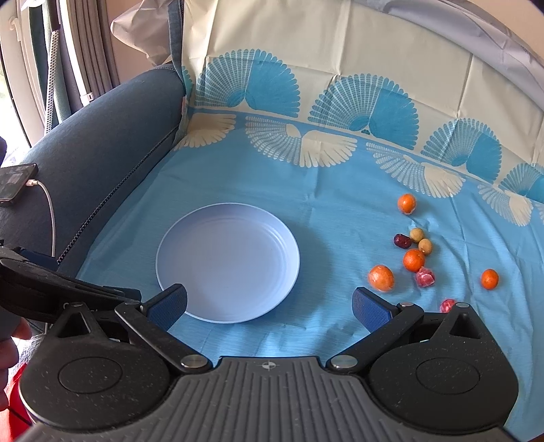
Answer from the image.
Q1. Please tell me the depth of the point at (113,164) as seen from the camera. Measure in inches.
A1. Roughly 15.2 in

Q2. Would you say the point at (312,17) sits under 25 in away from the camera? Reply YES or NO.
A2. YES

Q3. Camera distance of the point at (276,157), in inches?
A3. Roughly 20.7 in

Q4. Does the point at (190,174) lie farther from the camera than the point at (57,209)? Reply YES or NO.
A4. YES

